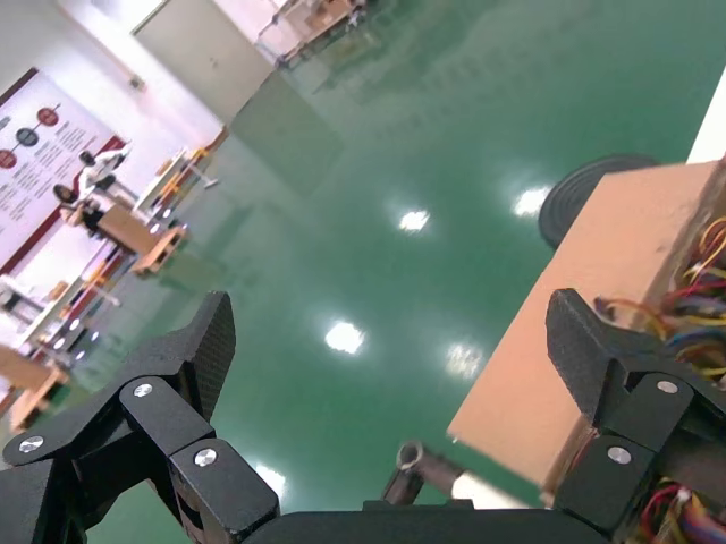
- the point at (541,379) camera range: 0.490 metres
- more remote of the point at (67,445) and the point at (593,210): The point at (593,210)
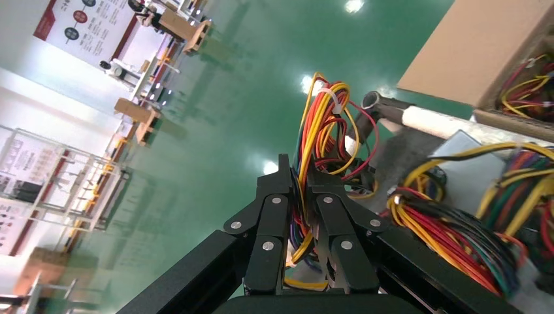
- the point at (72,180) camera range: 5.296 metres
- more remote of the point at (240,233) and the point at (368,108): The point at (368,108)
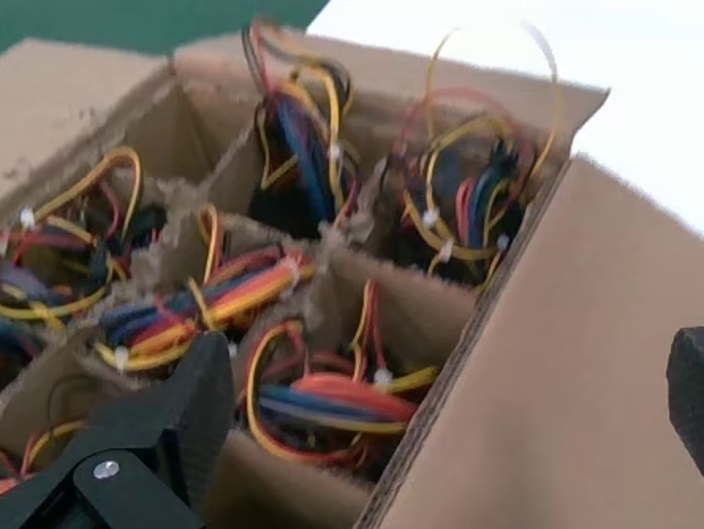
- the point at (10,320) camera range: 0.321 metres
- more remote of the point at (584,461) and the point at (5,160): The point at (5,160)
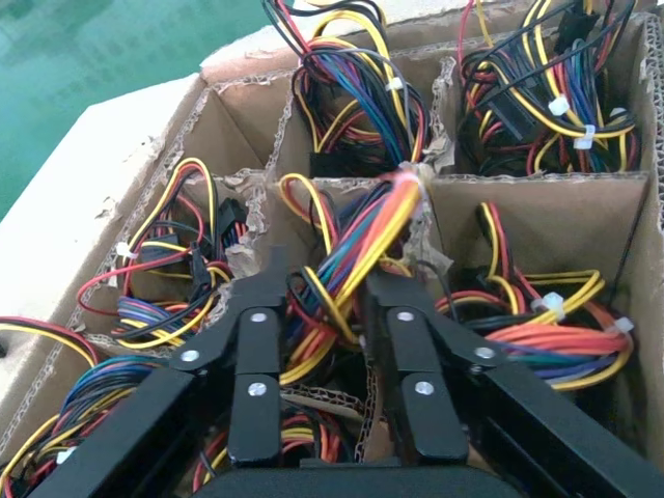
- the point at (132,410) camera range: 0.086 metres
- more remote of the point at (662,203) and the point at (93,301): The point at (93,301)
